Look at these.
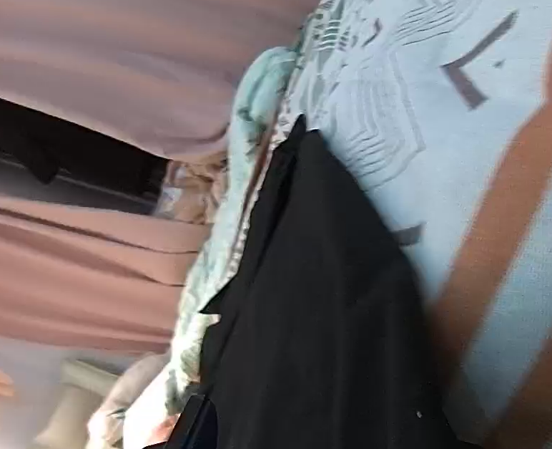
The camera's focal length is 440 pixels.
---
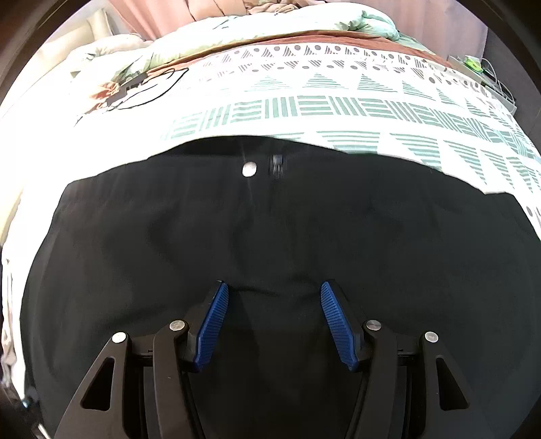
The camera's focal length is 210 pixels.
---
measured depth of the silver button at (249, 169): 0.14 metres
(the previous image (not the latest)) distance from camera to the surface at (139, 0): 1.61 metres
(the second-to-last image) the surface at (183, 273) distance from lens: 1.85 metres
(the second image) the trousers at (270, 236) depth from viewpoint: 0.12 metres
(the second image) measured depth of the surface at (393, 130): 0.19 metres
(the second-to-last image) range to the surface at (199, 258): 1.76 metres
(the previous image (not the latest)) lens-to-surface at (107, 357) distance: 2.09 metres
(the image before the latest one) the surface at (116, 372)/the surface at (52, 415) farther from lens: the surface at (116, 372)
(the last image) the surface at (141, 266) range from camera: 0.12 metres
